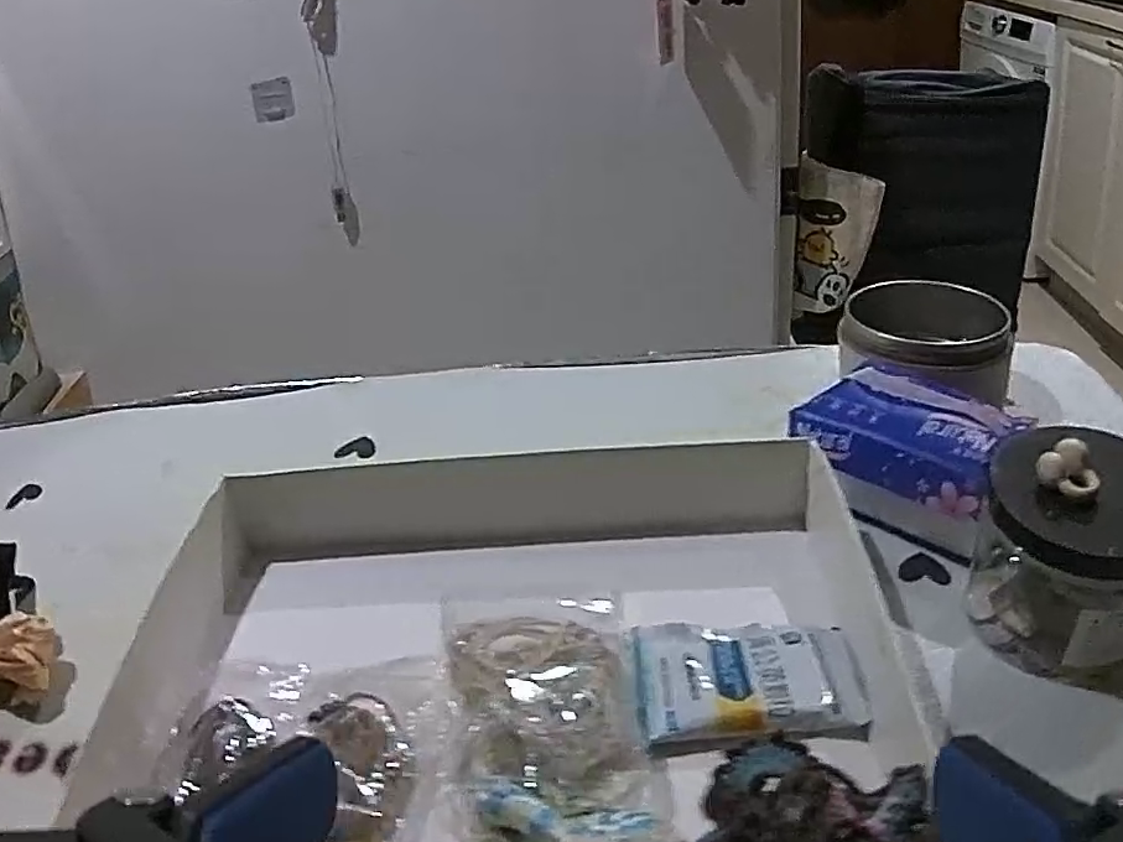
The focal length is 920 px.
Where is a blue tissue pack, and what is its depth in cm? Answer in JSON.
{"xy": [908, 447], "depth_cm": 46.1}
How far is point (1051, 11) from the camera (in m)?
2.179
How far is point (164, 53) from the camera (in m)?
1.018
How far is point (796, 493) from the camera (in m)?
0.489
